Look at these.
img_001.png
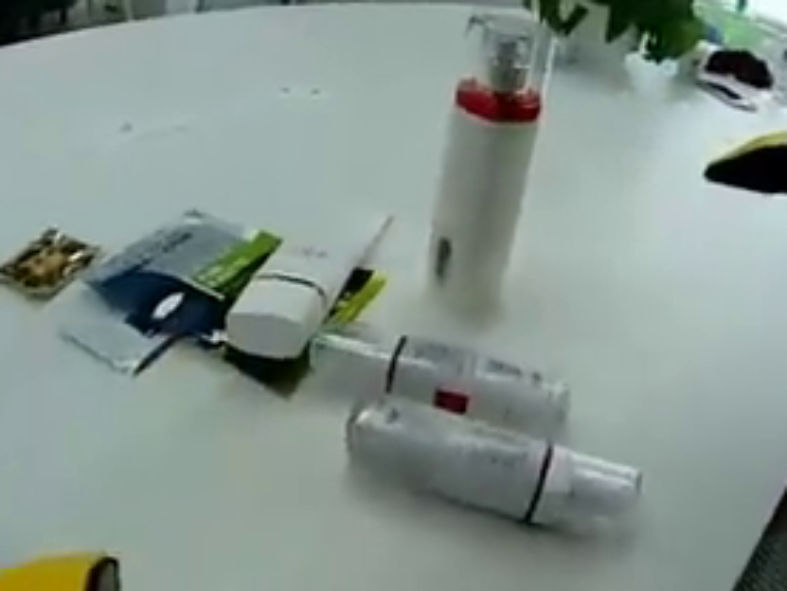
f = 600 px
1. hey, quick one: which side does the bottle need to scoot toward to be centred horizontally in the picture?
left
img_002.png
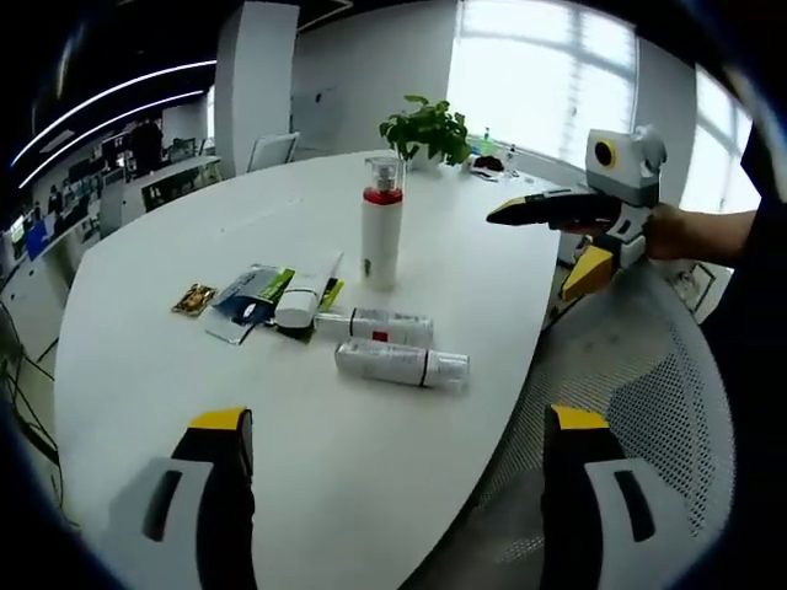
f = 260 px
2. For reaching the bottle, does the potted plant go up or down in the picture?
down
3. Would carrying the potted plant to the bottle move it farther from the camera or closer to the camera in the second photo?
closer
